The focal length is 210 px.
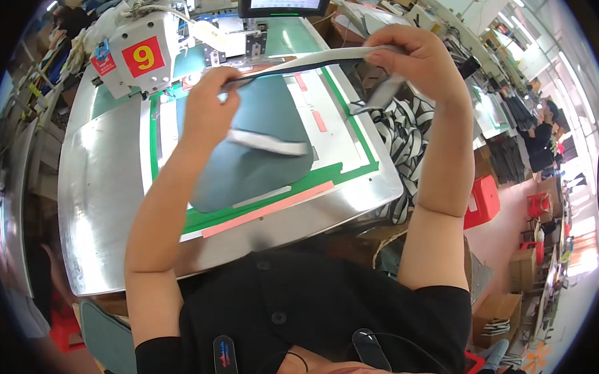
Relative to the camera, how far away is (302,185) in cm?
41.9

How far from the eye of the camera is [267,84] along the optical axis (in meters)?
0.45

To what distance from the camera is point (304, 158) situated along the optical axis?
1.422ft

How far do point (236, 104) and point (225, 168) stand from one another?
171 mm

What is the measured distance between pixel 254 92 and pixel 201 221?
0.989 ft

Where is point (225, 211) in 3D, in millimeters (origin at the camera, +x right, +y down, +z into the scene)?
(-141, 48, 370)

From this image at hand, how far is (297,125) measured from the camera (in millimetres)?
449

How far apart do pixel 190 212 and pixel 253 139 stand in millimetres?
192

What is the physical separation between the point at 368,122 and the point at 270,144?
272 millimetres

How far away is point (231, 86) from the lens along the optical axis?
0.23m

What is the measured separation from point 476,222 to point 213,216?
5.744ft

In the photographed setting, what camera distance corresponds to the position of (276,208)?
0.39 metres

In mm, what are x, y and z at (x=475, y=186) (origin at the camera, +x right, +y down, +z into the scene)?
(1130, 8, 960)

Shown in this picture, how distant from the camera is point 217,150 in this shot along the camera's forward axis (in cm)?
37.7

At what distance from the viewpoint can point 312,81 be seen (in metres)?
0.50

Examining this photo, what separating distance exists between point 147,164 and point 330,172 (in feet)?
1.33

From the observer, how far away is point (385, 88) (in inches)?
11.63

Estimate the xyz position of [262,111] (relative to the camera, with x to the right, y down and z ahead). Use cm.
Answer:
(-8.1, -16.4, 42.2)
